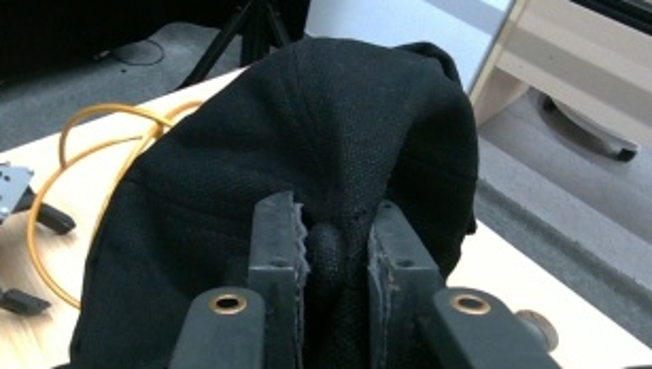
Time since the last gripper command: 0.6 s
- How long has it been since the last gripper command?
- It has been 0.6 s since the last gripper command.
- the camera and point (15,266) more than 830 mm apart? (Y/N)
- N.
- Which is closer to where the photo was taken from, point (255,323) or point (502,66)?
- Point (255,323), by the look of it.
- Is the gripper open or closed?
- The gripper is partly open, with a gap between its two jaws.
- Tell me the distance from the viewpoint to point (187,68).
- The camera is 1766 mm from point (187,68).
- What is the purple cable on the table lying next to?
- The cable is yellow-orange, not purple; it's beside the black fabric item.
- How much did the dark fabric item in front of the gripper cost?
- I can't tell its price from the photo.
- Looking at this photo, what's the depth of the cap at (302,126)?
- Approximately 129 mm.
